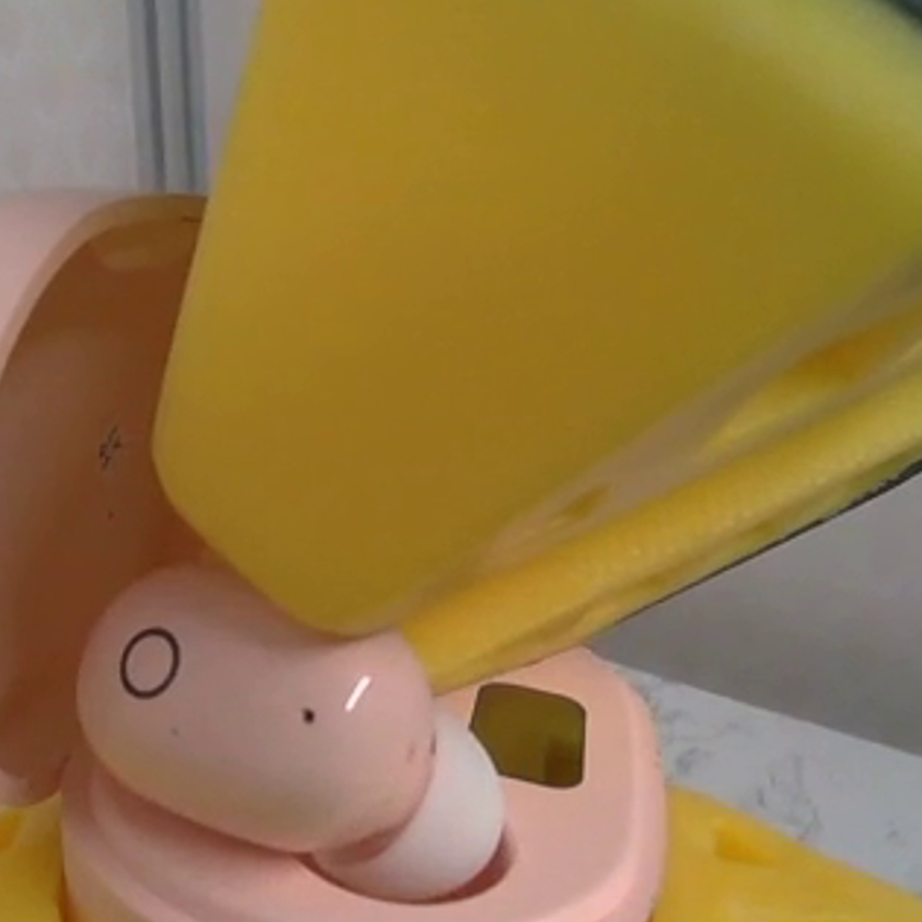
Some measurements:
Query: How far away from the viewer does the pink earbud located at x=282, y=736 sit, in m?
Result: 0.059 metres
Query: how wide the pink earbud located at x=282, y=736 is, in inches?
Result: 0.5 inches
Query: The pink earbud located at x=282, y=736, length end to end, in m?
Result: 0.026 metres
